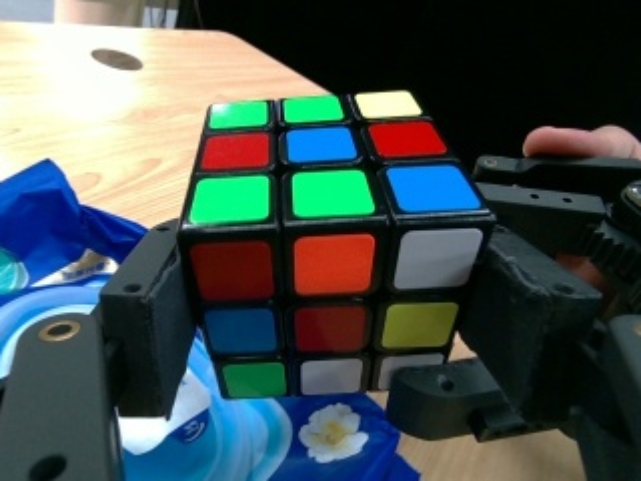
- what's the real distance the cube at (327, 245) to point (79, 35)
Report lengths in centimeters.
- Best guess: 45.7 centimeters.
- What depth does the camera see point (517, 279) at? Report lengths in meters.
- Looks like 0.076 meters.
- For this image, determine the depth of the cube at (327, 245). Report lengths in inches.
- The camera is 3.1 inches from the cube at (327, 245).
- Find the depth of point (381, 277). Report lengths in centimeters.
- Estimated at 8.3 centimeters.
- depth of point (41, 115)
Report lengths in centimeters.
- Roughly 28.1 centimeters.
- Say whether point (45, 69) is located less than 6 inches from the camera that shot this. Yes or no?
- no
